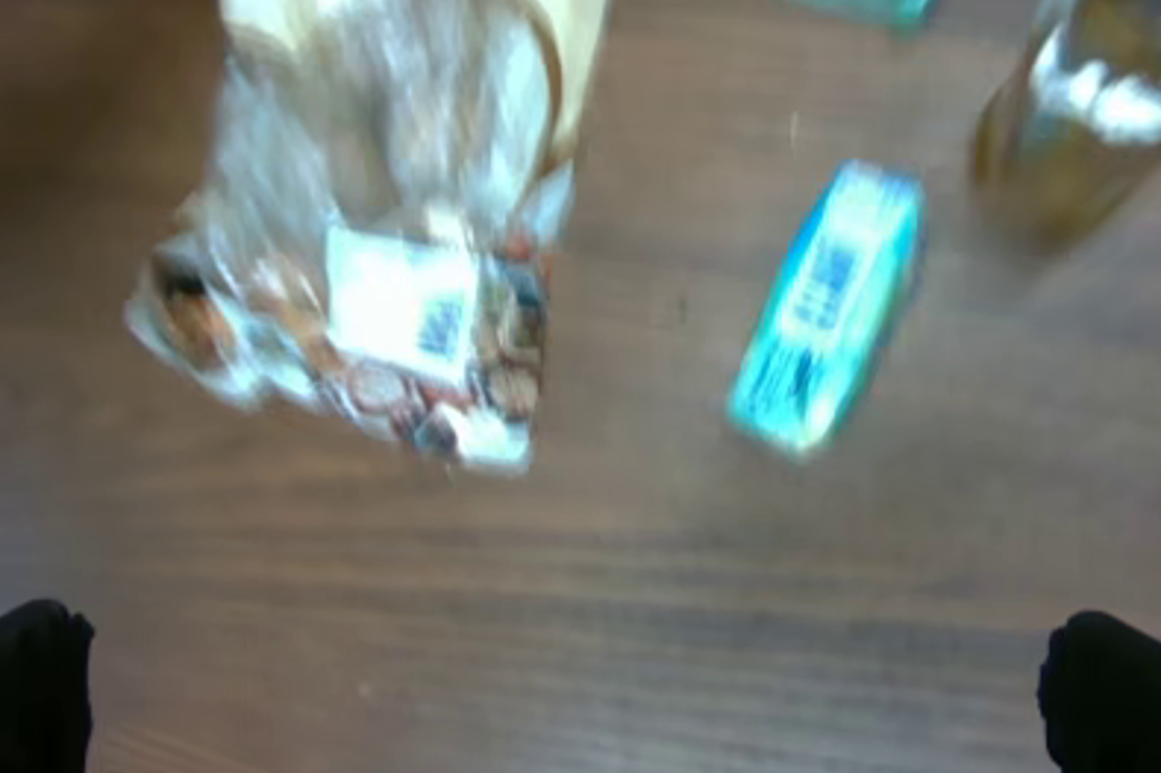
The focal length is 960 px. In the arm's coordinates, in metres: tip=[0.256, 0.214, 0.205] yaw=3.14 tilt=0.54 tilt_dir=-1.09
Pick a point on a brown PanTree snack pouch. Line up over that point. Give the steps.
Brown PanTree snack pouch: at (342, 295)
Where the gripper would land: (778, 449)
Offset right in the image ≈ -0.138 m
Offset up in the image ≈ 0.049 m
Image right, in the arm's axes = (cos(yaw), sin(yaw)) = (cos(3.14), sin(3.14)) = (-1.000, 0.002)
Image up, in the arm's axes = (-sin(yaw), cos(yaw)) = (-0.002, -1.000)
Move = offset right · image right + offset up · image up = -0.138 · (-1.000, 0.002) + 0.049 · (-0.002, -1.000) = (0.138, -0.049) m
New position = tip + move = (0.256, 0.214) + (0.138, -0.049) = (0.394, 0.165) m
Distance to move = √(0.138² + (-0.049)²) = 0.146 m
Lined up to begin with (within 0.02 m)? 0.146 ≥ 0.02, so no
